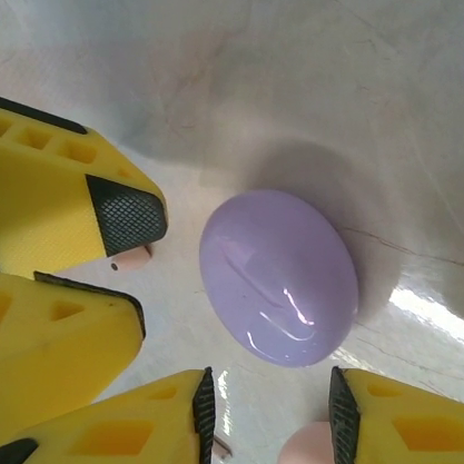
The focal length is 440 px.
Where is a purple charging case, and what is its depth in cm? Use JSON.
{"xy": [278, 276], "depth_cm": 10.4}
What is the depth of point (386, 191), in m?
0.099
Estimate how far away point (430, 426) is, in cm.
6.9
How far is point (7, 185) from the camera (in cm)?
11.4
